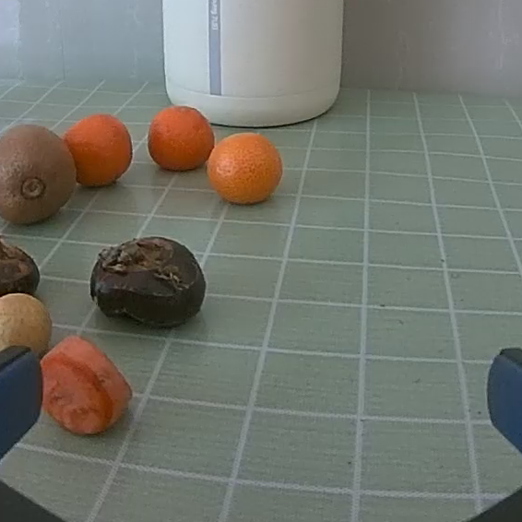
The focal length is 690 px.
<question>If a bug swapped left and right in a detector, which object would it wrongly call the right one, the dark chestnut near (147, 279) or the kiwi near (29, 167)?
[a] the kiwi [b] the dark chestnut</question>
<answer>[a] the kiwi</answer>
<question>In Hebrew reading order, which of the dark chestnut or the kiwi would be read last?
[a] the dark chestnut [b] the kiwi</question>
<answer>[b] the kiwi</answer>
